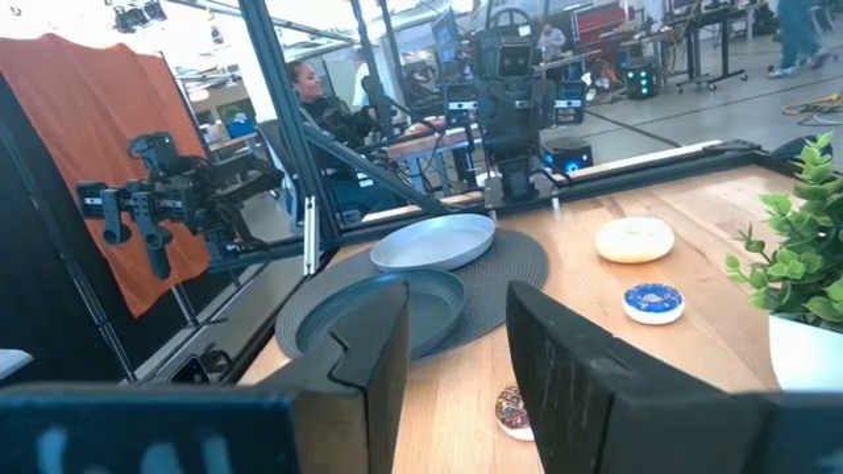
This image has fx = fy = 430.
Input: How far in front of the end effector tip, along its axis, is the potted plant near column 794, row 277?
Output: Approximately 4.1 inches.
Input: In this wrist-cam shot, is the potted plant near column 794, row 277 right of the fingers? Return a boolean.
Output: True
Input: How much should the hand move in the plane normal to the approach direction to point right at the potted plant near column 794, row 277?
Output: 7.3 inches right, 1.7 inches down.
